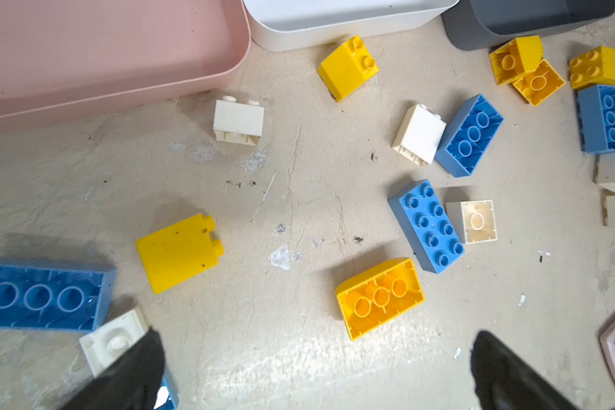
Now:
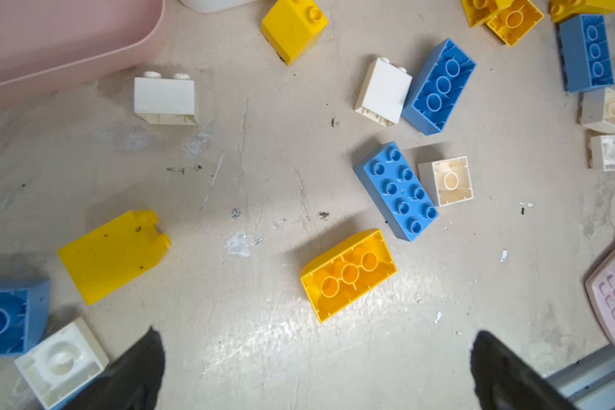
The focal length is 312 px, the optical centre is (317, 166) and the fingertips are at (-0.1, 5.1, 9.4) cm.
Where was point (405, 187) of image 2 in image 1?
[435, 222]
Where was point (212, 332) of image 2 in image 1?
[249, 338]
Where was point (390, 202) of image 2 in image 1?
[421, 234]
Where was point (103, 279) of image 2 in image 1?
[171, 271]
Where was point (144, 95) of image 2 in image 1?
[222, 115]
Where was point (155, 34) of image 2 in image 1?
[239, 66]
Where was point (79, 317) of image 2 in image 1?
[136, 307]
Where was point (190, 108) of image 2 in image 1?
[259, 131]
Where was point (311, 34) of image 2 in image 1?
[363, 78]
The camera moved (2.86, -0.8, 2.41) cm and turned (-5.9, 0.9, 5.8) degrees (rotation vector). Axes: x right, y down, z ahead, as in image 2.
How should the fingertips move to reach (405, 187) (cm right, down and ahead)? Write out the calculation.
Match in image 1: (435, 222)
Lens distortion: small
Without the rotation = (435, 222) rotated by (5.9, -0.9, -5.8) degrees = (432, 177)
Shift in x = 432 − 405 = 27 px
Pixels from centre = 432 − 317 = 115 px
Depth = (focal length × move right − pixels from centre × move ahead) / shift = (312 × 2.86 − 115 × 2.41) / 27 = (892.32 − 277.15) / 27 = 615.17 / 27 = 22.8 cm
Right of the camera = (x − centre x) × depth / focal length = (405 − 317) × 22.8 / 312 = 6.4 cm
Down from the camera = (y − centre y) × depth / focal length = (187 − 166) × 22.8 / 312 = 1.5 cm
From the fingertips = (right, down, depth) − fingertips = (6.4, 1.5, 22.8) − (-0.1, 5.1, 9.4) = (6.5, -3.6, 13.4) cm
Between the fingers? no
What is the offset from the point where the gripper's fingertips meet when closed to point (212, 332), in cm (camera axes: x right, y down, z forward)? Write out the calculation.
Match in image 1: (249, 338)
Lens distortion: small
Without the rotation = (249, 338) rotated by (5.9, -0.9, -5.8) degrees = (263, 305)
Shift in x = 263 − 212 = 51 px
Pixels from centre = 263 − 317 = -54 px
Depth = (focal length × move right − pixels from centre × move ahead) / shift = (312 × 2.86 − (-54) × 2.41) / 51 = (892.32 − (-130.14)) / 51 = 1022.46 / 51 = 20.0 cm
Right of the camera ≈ -6.7 cm
Down from the camera ≈ 10.0 cm
From the fingertips = (right, down, depth) − fingertips = (-6.7, 10.0, 20.0) − (-0.1, 5.1, 9.4) = (-6.6, 4.9, 10.6) cm
Between the fingers? no
